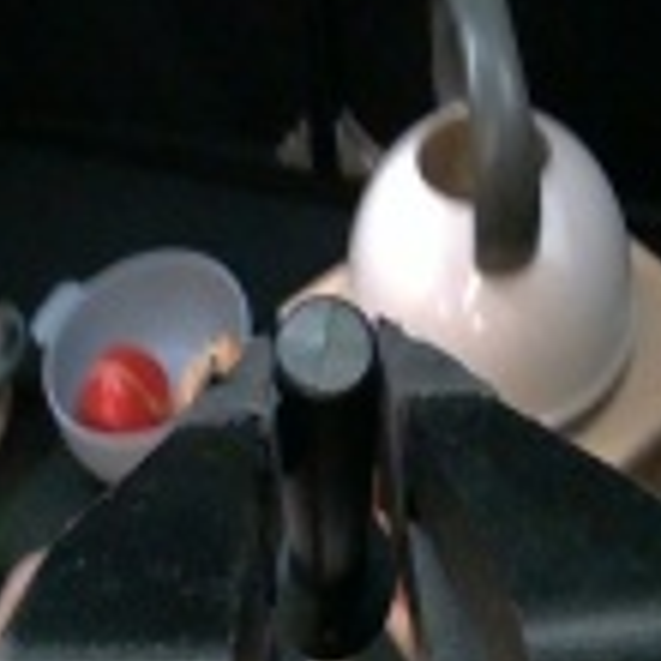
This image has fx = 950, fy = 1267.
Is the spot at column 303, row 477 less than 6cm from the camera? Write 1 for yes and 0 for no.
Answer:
0
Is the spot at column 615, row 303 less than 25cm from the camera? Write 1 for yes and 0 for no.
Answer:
0
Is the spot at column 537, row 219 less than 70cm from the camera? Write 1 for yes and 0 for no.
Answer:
1
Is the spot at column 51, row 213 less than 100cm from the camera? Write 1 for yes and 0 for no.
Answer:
1
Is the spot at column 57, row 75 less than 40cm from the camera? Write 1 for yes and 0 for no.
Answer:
0
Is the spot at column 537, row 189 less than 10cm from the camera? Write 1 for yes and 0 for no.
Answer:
0
